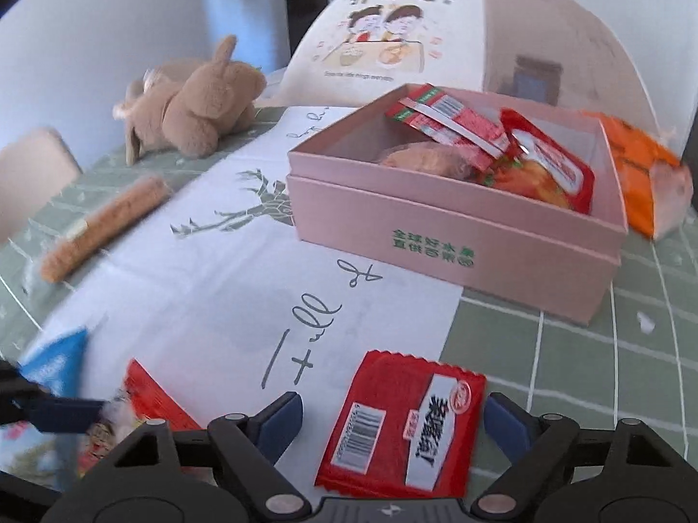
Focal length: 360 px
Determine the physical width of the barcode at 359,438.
0.5 inches
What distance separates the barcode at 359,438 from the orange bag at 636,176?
12.0 inches
